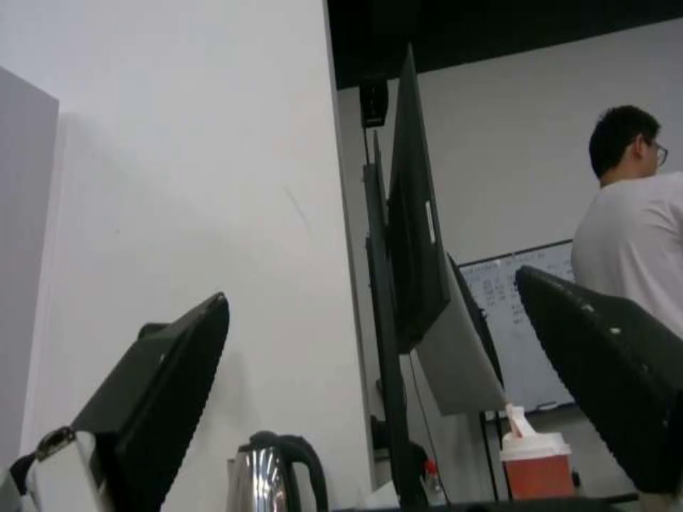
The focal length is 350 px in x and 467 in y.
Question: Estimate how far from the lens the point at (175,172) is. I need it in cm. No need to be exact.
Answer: Approximately 101 centimeters.

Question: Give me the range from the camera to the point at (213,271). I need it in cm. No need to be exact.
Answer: Approximately 94 centimeters.

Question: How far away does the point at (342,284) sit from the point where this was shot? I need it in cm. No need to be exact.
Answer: Approximately 90 centimeters.

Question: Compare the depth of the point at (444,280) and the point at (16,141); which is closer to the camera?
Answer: The point at (444,280).

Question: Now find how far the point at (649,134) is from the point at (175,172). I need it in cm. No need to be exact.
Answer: Approximately 157 centimeters.

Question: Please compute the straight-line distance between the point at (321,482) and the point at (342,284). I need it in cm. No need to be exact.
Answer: Approximately 35 centimeters.

